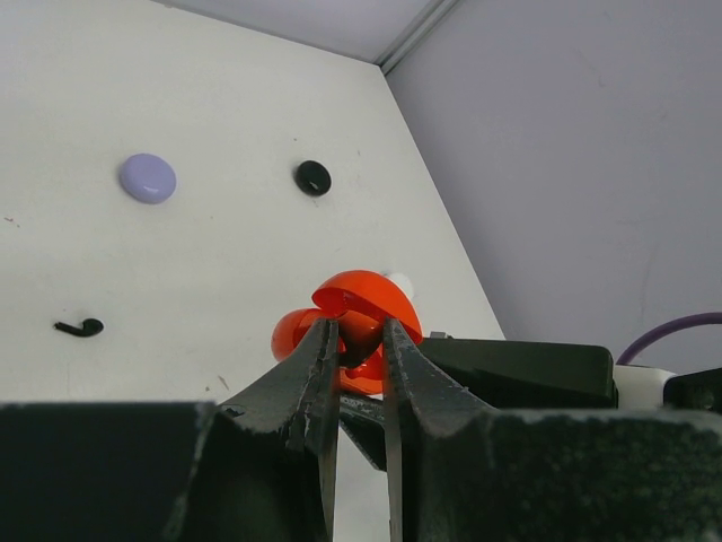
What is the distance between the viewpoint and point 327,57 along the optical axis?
28.75 inches

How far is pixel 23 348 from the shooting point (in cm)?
32.0

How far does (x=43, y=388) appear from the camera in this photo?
31.8 centimetres

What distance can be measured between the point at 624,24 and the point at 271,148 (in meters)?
0.509

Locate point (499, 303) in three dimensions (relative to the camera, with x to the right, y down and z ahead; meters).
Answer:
(0.237, 0.048, 0.762)

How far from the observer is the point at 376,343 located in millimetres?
149

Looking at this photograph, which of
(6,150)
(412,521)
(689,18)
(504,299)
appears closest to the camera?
(412,521)

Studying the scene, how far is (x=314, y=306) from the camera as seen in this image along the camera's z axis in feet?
1.655

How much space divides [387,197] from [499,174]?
211 mm

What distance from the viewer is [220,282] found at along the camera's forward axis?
1.451 ft

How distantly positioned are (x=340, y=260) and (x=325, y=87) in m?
0.307

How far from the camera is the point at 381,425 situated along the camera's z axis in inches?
7.27

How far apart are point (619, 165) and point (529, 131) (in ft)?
0.482

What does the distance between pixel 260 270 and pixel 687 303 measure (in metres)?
0.565

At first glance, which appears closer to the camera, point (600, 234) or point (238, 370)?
point (238, 370)

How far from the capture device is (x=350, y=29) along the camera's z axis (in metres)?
0.740

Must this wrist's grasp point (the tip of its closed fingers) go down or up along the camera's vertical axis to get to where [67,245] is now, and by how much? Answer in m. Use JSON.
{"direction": "up", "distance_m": 0.043}

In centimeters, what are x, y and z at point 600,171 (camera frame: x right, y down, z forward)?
(35.1, -15.3, 64.3)

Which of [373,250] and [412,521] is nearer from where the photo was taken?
[412,521]

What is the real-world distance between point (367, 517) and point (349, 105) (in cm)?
58.6

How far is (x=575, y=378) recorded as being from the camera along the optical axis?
0.181 m

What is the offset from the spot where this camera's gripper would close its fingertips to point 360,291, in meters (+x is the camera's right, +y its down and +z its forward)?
(0.000, -0.012, 0.005)

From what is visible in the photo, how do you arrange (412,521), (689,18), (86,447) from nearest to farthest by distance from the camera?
1. (86,447)
2. (412,521)
3. (689,18)

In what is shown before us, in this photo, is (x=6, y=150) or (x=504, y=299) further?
(x=504, y=299)

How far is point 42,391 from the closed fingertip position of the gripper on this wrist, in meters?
0.294

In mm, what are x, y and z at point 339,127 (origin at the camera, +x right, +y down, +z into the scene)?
(-34, -226, 673)

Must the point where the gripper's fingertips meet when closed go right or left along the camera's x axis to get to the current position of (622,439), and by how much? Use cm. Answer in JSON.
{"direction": "right", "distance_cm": 1.9}
